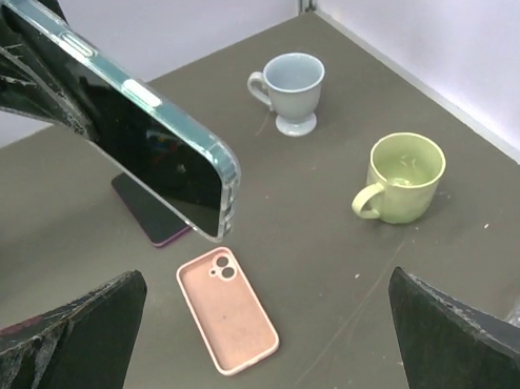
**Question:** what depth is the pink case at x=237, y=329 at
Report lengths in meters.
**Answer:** 0.478m

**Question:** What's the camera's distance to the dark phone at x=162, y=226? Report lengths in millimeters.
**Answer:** 557mm

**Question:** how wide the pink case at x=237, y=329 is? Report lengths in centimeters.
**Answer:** 7.6cm

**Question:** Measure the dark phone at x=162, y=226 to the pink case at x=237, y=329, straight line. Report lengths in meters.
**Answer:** 0.180m

